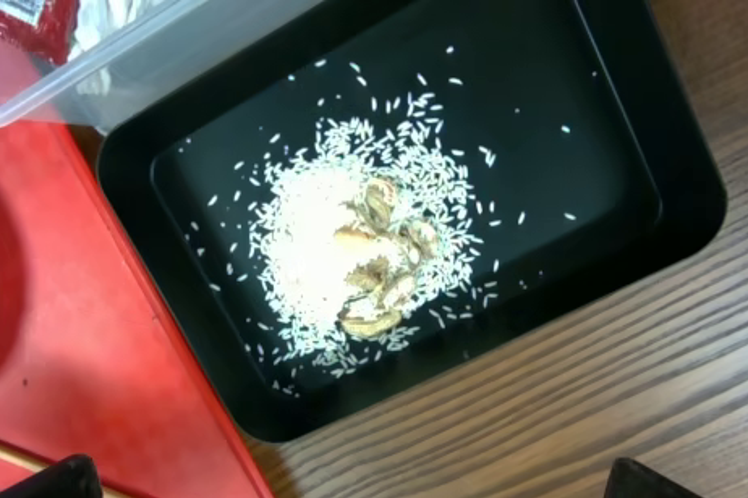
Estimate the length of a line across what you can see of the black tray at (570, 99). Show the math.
Physical size ≈ 27.1 cm
Edge pixels: (161, 291), (664, 54)
Size in pixels = √((664 - 161)² + (291 - 54)²) = 556 px
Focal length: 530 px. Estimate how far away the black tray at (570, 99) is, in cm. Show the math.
Depth = focal length × physical size / size in pixels = 530 × 27.1 / 556 = 25.8 cm
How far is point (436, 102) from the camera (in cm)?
28.0
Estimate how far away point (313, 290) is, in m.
0.302
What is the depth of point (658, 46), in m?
0.233
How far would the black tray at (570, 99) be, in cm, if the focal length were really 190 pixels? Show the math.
Depth = focal length × physical size / size in pixels = 190 × 27.1 / 556 = 9.3 cm
